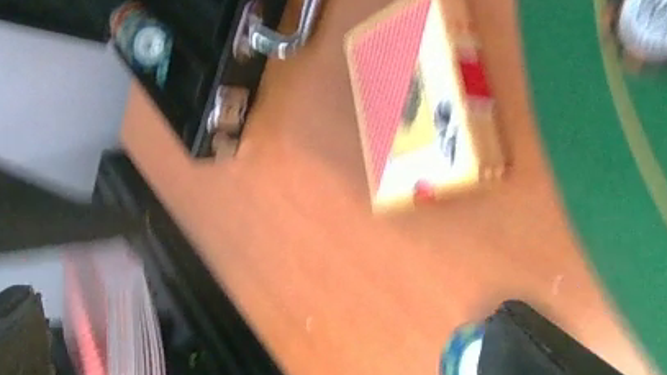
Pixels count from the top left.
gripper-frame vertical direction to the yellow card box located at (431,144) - Down.
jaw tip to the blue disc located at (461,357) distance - 19 centimetres.
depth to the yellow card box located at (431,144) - 28 centimetres.
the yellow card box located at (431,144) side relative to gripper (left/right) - Right.
